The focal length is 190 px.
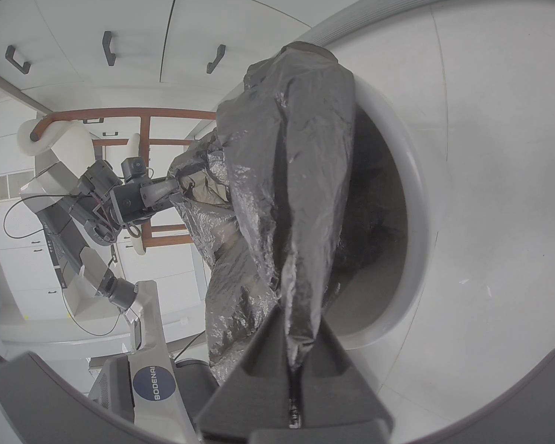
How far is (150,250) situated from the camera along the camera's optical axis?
1.569m

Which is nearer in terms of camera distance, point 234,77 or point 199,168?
point 199,168

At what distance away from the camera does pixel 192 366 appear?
0.381 m

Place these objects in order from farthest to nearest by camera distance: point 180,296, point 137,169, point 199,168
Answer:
point 180,296 > point 137,169 > point 199,168

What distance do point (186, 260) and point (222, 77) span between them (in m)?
1.719

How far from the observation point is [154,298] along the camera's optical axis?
49.2cm

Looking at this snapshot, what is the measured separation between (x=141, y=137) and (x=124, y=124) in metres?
0.454

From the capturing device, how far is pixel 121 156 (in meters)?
1.230

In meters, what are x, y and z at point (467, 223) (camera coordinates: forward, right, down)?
(0.199, 0.269, 0.011)

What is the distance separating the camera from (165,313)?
1.787 metres

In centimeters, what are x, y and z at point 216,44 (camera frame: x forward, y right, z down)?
(27.4, -12.7, -34.0)

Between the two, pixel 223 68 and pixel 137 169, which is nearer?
pixel 137 169

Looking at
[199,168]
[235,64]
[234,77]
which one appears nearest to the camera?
[199,168]

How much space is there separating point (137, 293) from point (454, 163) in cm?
77.6

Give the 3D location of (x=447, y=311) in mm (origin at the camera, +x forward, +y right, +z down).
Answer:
(232, 274, 157)

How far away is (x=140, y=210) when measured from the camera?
241 mm

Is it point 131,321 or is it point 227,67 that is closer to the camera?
point 227,67

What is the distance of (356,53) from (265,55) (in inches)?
7.62

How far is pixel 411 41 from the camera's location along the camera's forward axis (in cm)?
18.9

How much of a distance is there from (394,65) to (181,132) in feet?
4.189

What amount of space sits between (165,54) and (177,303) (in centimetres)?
209.1

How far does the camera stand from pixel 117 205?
0.695ft

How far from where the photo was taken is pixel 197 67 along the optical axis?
35.7 centimetres
